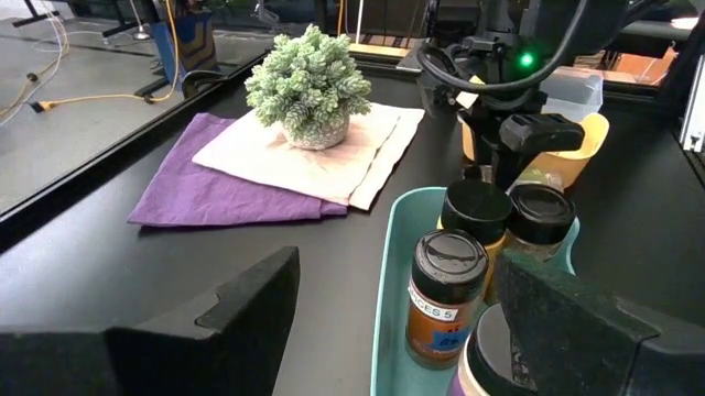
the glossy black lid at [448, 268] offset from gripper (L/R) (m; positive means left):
-0.044
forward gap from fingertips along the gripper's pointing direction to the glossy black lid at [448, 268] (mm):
85
